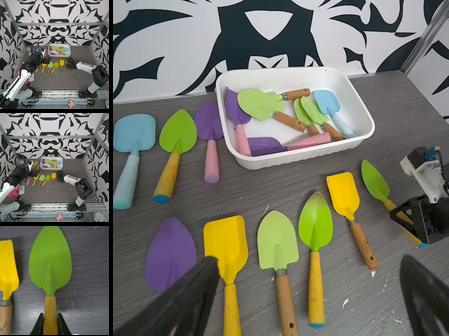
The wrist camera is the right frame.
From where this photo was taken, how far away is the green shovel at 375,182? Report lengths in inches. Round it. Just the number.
17
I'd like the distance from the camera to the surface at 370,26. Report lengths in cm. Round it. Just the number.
55
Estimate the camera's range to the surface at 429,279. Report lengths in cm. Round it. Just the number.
7
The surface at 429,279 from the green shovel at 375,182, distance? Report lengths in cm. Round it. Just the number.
40
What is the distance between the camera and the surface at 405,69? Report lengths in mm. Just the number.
731
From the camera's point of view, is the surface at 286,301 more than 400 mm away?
No.
